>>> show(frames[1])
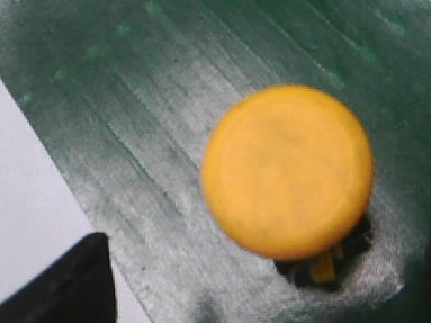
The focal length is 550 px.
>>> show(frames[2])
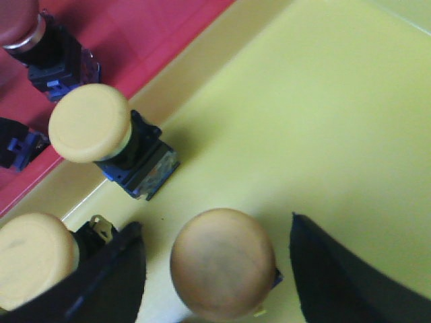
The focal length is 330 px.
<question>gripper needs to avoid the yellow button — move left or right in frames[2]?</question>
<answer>right</answer>
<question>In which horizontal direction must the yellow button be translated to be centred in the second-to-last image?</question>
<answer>left</answer>
